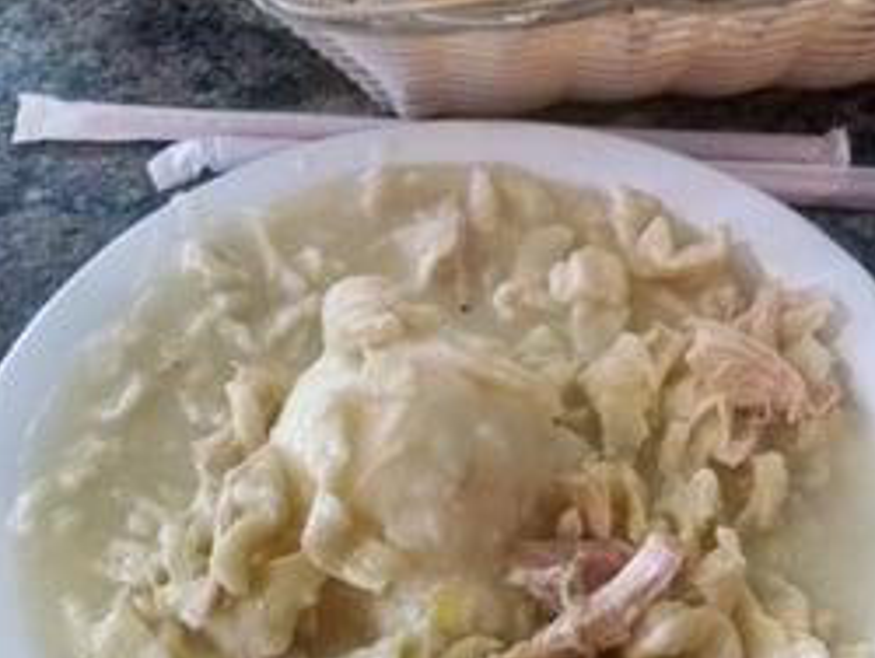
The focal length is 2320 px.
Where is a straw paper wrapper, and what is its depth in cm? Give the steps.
Position in the image: (302, 124)
Opposite edges: (15, 117), (848, 152)
Size in the image = sqrt((848 - 15)**2 + (152 - 117)**2) = 834 px
Actual size ~ 21.8 cm
Distance from the camera = focal length * actual size / size in the image = 2320 * 21.8 / 834 = 60.6 cm
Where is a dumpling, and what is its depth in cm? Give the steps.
Position in the image: (425, 432)
Opposite edges: (323, 334), (530, 519)
Size in the image = sqrt((530 - 323)**2 + (519 - 334)**2) = 278 px
Actual size ~ 5.9 cm
Distance from the camera = focal length * actual size / size in the image = 2320 * 5.9 / 278 = 49.2 cm
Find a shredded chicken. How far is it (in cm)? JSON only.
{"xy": [600, 614], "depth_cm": 47.7}
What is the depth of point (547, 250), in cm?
55.4
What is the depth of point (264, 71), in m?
0.632
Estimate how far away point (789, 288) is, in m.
0.546
